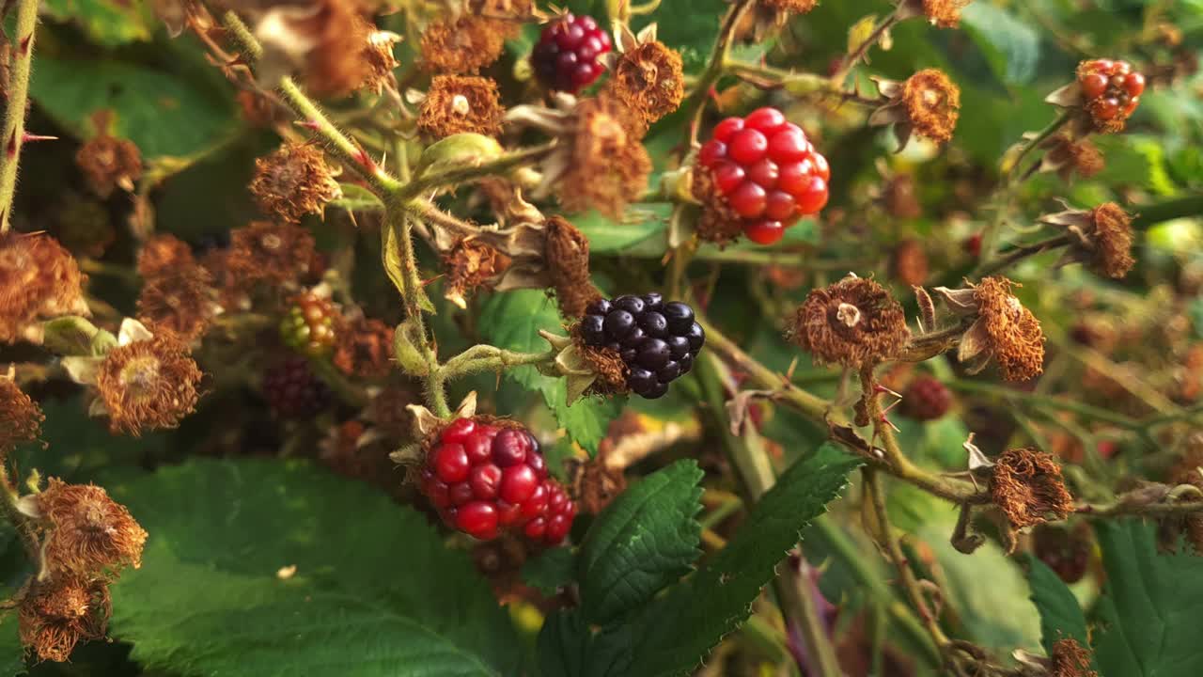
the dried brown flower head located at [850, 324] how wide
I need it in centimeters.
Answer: 1.4 centimeters.
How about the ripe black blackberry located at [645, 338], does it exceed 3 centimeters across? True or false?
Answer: False.
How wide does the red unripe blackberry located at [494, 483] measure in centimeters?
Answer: 1.4 centimeters.
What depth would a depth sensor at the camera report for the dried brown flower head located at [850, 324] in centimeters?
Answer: 12.7 centimeters.
